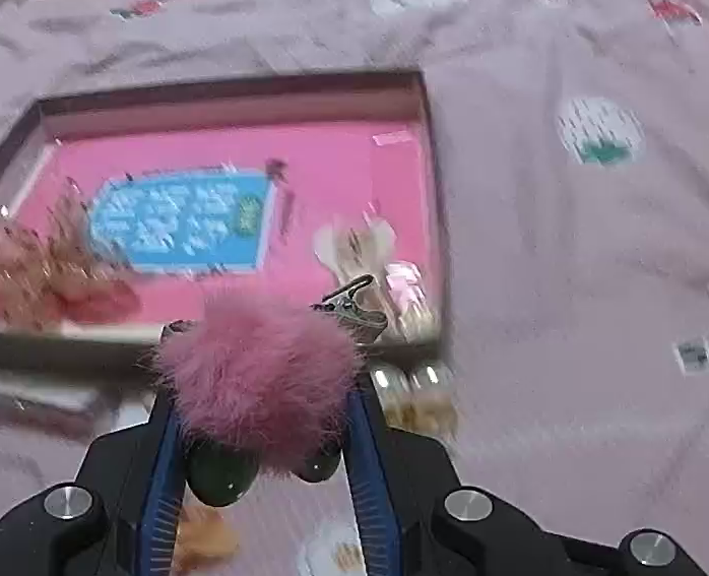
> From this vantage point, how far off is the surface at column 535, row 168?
Approx. 36.9 cm
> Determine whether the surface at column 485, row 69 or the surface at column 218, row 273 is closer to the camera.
The surface at column 218, row 273
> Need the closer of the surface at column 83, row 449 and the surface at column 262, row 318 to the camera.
The surface at column 262, row 318
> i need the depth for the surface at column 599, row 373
Approx. 28.0 cm
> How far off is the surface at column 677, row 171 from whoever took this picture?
Approx. 35.5 cm
